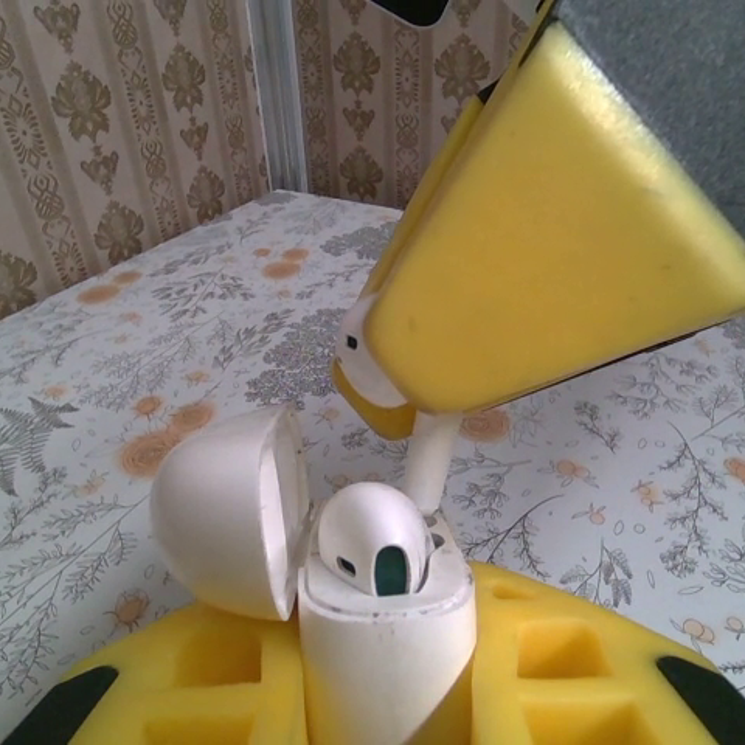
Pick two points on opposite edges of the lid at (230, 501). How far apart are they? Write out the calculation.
Actual size ≈ 2.2 cm
Endpoints: (213, 606), (244, 415)
Size in the image = sqrt((244 - 213)^2 + (606 - 415)^2) = 193 px
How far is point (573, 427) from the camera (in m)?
0.409
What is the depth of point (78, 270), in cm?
63.6
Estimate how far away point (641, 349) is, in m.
0.063
